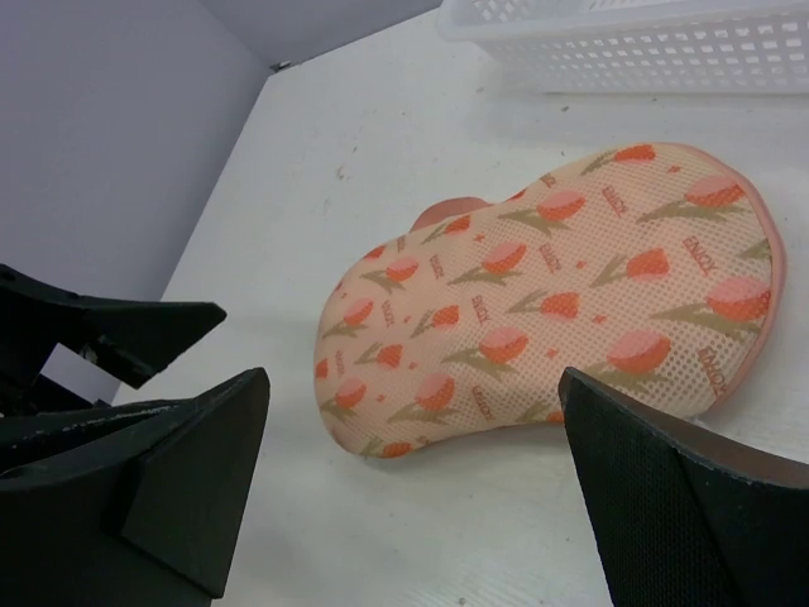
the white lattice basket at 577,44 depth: 0.324 m
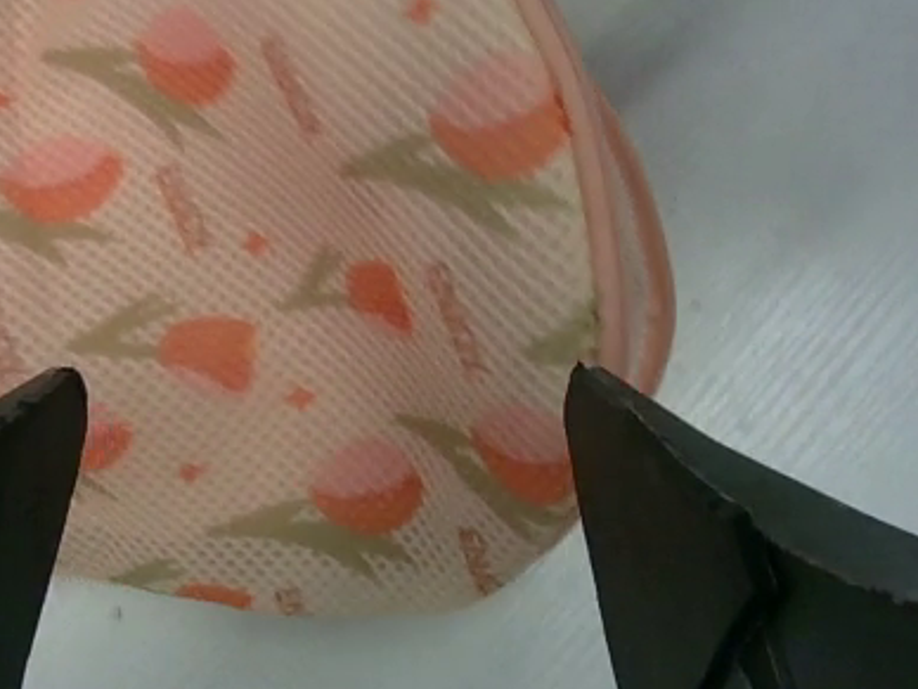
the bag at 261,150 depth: 0.200 m
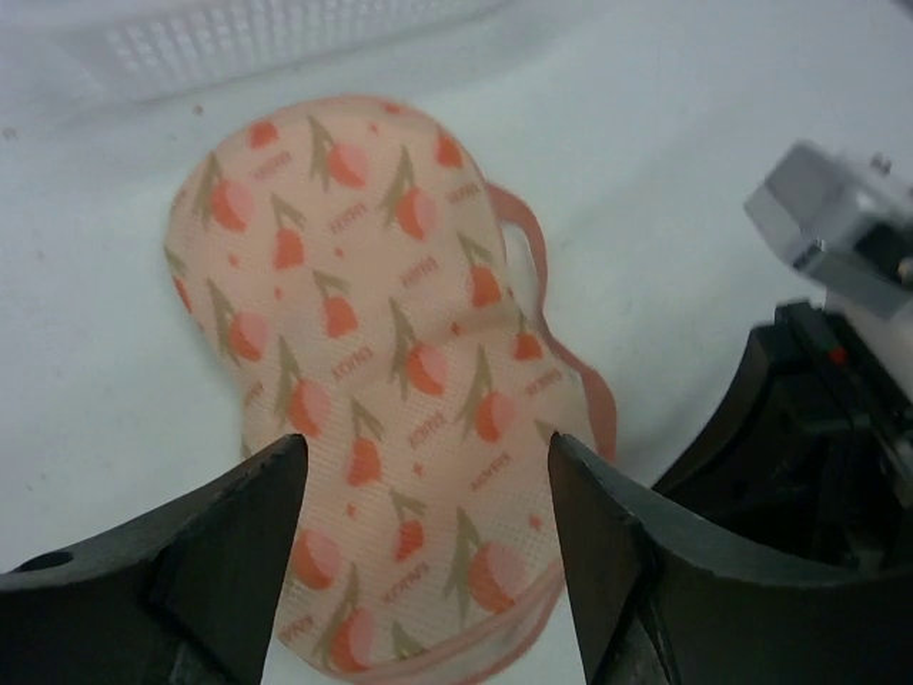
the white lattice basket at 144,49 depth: 0.288 m
